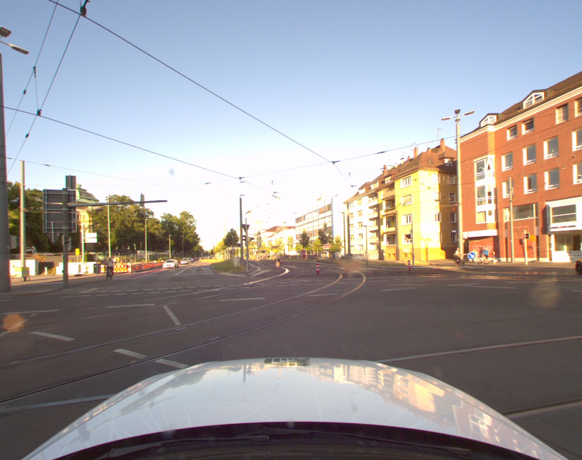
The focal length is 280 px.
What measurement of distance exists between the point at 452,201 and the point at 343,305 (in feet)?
158

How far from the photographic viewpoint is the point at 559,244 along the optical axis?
3258cm

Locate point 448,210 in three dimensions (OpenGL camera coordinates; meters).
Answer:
(26.11, 3.02, -47.96)

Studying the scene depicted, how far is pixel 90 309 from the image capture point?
860 cm

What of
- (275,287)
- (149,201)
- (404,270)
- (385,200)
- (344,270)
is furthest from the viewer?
(385,200)

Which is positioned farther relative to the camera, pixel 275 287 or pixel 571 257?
pixel 571 257

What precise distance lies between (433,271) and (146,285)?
18192mm

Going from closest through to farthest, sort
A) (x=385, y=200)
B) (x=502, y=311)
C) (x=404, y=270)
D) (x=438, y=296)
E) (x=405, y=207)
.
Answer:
(x=502, y=311) < (x=438, y=296) < (x=404, y=270) < (x=405, y=207) < (x=385, y=200)

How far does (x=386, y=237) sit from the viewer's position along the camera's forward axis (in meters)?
55.4

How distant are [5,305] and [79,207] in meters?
9.63

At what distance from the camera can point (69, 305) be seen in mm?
9396

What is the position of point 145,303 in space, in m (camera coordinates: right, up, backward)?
(-5.06, -2.50, -9.41)

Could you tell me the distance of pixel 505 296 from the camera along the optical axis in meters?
8.50

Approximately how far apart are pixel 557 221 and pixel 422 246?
1771 cm

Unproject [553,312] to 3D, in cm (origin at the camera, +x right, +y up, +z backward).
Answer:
(593, -185, -641)

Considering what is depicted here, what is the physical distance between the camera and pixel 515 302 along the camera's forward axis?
25.0ft

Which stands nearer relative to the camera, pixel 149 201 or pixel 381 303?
pixel 381 303

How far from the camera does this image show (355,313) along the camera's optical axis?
22.5 feet

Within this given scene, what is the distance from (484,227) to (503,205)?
318 cm

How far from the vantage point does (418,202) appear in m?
46.9

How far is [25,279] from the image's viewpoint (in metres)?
24.2

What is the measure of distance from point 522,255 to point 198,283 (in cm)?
3627

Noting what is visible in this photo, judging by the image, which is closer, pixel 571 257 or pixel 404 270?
pixel 404 270
